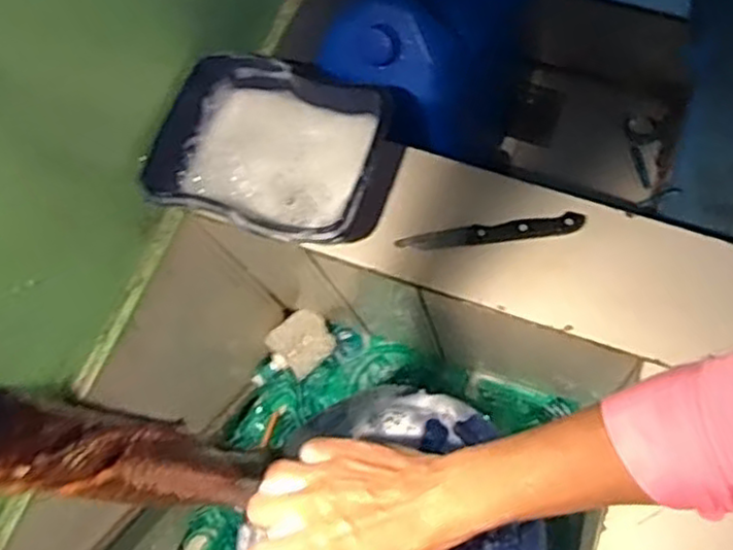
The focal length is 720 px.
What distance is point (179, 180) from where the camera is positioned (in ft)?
2.385

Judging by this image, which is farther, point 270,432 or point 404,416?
point 270,432

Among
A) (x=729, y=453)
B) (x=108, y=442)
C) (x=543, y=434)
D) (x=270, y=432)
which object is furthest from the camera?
(x=270, y=432)

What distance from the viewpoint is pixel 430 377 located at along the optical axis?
102.7 centimetres

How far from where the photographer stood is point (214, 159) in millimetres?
727

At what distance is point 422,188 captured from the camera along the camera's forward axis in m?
0.706

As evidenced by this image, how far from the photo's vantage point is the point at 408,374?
3.375ft

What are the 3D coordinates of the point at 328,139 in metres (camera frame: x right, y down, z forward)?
(-0.035, -0.132, 0.702)

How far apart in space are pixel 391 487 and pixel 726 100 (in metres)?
0.681

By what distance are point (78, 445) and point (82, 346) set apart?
0.433 m

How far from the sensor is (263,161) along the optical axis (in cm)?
71.4

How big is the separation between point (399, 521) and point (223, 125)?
0.433 metres

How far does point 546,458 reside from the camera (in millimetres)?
443

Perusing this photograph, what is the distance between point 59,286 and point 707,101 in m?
0.750

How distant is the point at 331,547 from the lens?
0.455m

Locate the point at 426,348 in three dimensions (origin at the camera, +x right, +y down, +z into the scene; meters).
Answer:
(0.088, 0.104, 1.039)

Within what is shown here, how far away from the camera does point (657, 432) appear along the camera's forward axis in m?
0.407

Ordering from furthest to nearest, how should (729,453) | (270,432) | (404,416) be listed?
(270,432) → (404,416) → (729,453)

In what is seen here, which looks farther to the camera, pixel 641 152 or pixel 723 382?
pixel 641 152

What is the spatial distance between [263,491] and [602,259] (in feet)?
1.195

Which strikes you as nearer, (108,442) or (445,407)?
(108,442)

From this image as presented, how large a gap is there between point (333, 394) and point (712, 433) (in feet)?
2.252

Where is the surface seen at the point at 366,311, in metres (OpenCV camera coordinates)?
(0.004, 0.051, 1.053)
